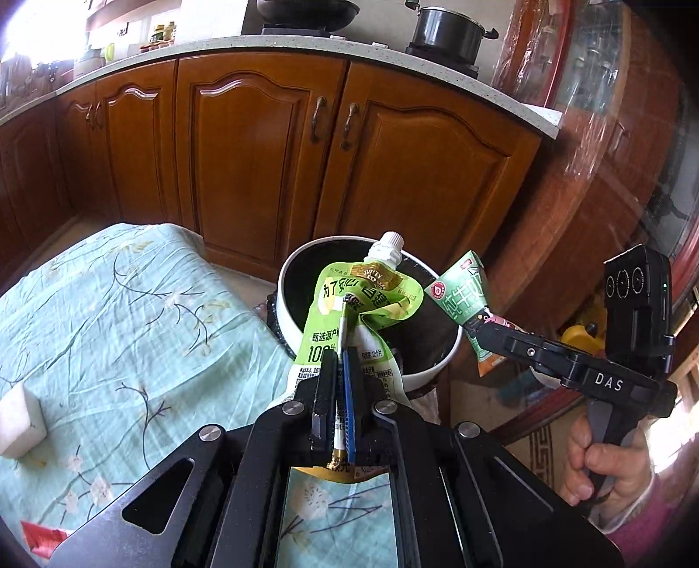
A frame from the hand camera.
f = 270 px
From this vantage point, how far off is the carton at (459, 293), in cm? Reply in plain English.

About 17.5 cm.

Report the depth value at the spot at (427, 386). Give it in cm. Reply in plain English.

I'd say 23.6 cm.

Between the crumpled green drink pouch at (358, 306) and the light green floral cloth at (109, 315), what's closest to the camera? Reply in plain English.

It's the crumpled green drink pouch.

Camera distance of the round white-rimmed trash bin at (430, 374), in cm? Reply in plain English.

I'd say 21.6 cm.

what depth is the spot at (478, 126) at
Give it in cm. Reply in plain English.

It's 43.7 cm away.

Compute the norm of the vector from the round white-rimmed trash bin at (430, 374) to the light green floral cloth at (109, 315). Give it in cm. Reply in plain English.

They're about 32.8 cm apart.

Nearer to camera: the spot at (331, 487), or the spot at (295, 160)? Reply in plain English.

The closer one is the spot at (331, 487).

